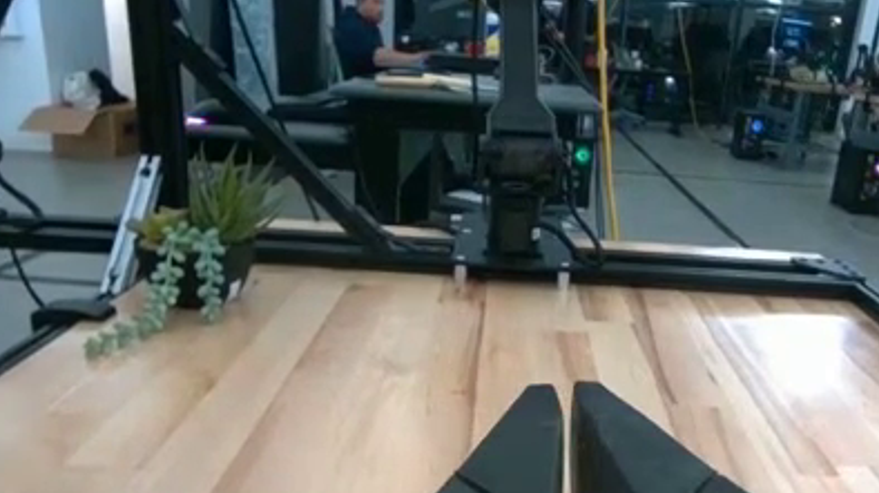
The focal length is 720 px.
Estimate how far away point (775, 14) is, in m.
5.646
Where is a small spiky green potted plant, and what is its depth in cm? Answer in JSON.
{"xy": [195, 242], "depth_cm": 59.8}
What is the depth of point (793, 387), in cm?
56.2
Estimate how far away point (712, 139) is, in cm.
602.4
